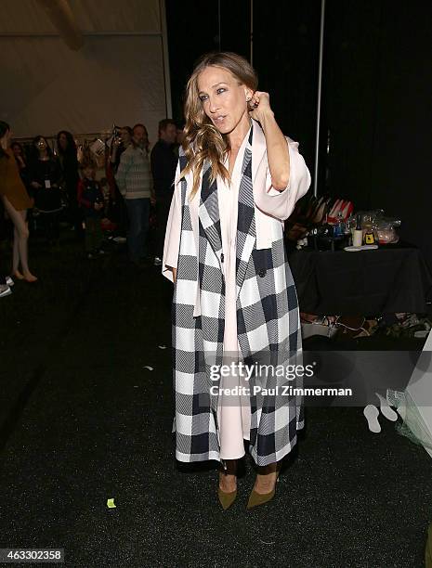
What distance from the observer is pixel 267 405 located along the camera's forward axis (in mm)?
1892

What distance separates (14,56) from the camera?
929 cm

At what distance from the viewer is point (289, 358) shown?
1921mm

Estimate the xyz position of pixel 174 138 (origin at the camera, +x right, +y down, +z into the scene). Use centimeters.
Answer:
(-45, -157, 547)

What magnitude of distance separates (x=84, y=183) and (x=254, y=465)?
17.6 feet

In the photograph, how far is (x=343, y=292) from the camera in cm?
334

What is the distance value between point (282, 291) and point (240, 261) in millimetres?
204

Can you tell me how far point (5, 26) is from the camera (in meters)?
9.10

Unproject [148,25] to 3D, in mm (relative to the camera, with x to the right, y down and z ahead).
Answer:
(-1280, -4884, 9555)

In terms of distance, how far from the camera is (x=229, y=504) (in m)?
2.06

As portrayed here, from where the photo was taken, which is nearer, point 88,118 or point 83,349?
point 83,349

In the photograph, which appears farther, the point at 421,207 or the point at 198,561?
the point at 421,207

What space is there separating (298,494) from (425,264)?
1.83m

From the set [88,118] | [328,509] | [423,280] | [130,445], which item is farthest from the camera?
[88,118]

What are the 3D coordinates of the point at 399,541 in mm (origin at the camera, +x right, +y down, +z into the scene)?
(675, 952, 1868)

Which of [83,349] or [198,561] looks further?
[83,349]

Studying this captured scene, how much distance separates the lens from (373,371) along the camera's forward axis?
3119 millimetres

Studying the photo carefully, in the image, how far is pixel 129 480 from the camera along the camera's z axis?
89.0 inches

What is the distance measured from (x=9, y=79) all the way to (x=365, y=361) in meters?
8.83

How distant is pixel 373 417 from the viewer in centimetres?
265

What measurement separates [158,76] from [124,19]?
46.4 inches

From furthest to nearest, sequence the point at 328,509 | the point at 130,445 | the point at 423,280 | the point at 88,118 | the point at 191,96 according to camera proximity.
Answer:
the point at 88,118 > the point at 423,280 > the point at 130,445 > the point at 328,509 > the point at 191,96

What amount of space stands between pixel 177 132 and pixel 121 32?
17.1 feet
